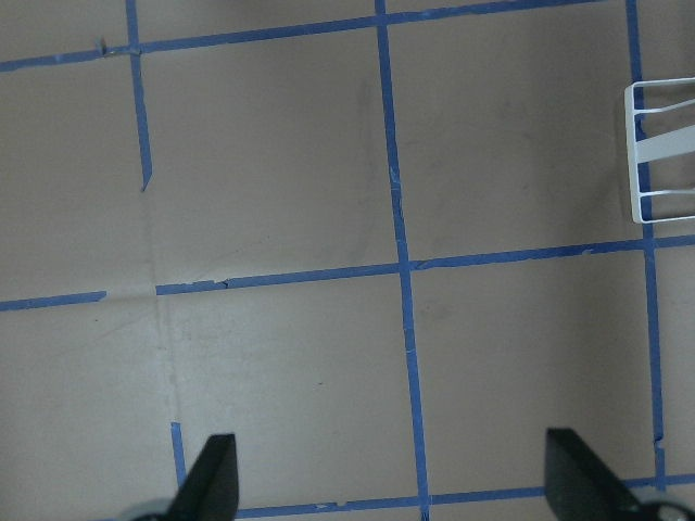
<question>Find the distance between the spot at pixel column 236, row 359 and the camera. (in cm) Use a full sentence.</question>
<answer>In camera coordinates, the spot at pixel column 236, row 359 has a depth of 51.1 centimetres.</answer>
<question>Give the depth of the spot at pixel column 295, row 445 relative to the camera. (in cm) Use a full sentence.</question>
<answer>The distance between the lens and the spot at pixel column 295, row 445 is 51.5 centimetres.</answer>
<question>In this image, is the spot at pixel column 166, row 461 over 70 centimetres away from the camera?</question>
<answer>Nope</answer>
<question>Range to the spot at pixel column 440, row 220? (in cm) Use a full sentence.</question>
<answer>The camera is separated from the spot at pixel column 440, row 220 by 49.2 centimetres.</answer>
<question>What is the depth value of the spot at pixel column 97, row 106? (in cm) Use a full sentence.</question>
<answer>The z-distance from the camera to the spot at pixel column 97, row 106 is 49.5 centimetres.</answer>
<question>I'd like the distance from the camera to the spot at pixel column 354, row 284. (in cm) Use a full sentence.</question>
<answer>The depth of the spot at pixel column 354, row 284 is 50.0 centimetres.</answer>
<question>Camera-to-spot at pixel column 351, row 479 range? (in cm) Use a full sentence.</question>
<answer>The image puts the spot at pixel column 351, row 479 at a depth of 51.6 centimetres.</answer>
